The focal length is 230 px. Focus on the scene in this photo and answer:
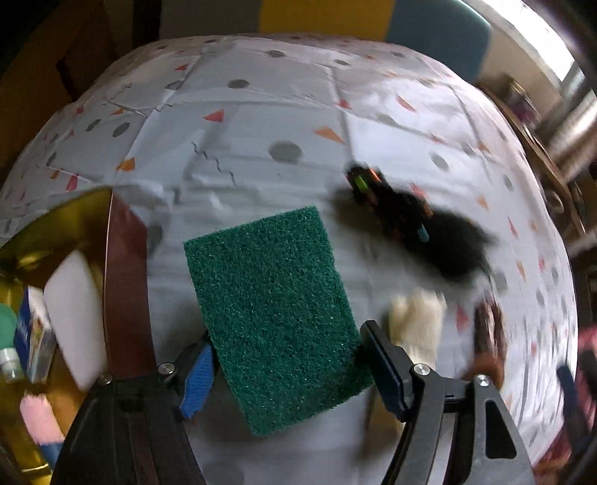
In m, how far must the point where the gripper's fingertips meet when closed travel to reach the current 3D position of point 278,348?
0.038

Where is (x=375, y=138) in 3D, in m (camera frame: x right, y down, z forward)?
(0.096, -0.143, 0.228)

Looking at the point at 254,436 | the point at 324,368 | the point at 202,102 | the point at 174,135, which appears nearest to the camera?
the point at 324,368

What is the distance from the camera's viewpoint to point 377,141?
0.226m

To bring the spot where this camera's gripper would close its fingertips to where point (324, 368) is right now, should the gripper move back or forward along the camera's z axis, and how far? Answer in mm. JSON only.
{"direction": "back", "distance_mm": 35}

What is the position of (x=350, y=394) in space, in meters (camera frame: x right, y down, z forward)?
(0.027, 0.062, 0.092)

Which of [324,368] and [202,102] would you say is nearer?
[324,368]

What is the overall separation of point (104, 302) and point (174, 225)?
0.297 feet

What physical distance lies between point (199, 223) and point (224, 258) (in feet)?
0.269

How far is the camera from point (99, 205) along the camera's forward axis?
4.70 inches

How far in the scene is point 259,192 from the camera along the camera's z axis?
18.1 cm

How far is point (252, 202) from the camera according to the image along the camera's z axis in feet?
0.580

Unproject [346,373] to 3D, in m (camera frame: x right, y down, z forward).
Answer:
(0.024, 0.052, 0.095)

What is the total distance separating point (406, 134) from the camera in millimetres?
243

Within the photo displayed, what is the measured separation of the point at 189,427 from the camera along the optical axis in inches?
4.49

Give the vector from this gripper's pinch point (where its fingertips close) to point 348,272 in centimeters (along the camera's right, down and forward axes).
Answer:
(4.1, -2.6, 3.8)

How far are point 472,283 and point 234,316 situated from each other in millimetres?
227

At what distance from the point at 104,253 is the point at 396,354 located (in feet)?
0.495

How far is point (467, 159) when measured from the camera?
24.7 cm

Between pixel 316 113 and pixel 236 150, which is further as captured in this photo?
pixel 316 113

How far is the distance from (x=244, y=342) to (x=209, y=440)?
0.098 m

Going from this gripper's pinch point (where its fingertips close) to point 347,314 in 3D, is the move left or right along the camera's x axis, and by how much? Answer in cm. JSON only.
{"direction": "right", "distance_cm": 2.6}

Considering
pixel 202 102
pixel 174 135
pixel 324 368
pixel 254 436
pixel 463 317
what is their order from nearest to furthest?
pixel 324 368 → pixel 254 436 → pixel 463 317 → pixel 174 135 → pixel 202 102

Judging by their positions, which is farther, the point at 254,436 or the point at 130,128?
the point at 130,128

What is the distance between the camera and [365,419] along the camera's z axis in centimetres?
13.2

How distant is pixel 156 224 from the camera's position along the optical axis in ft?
0.526

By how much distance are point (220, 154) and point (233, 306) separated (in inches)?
6.27
